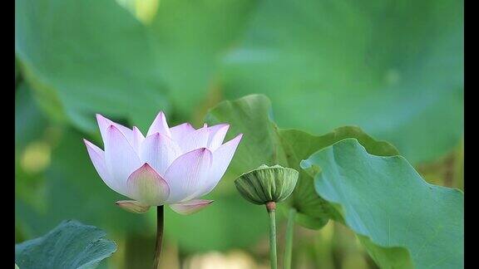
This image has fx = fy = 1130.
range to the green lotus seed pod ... 1.4 m
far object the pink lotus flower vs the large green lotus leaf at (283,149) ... the large green lotus leaf
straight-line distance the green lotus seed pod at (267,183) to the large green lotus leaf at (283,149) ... 0.2 m
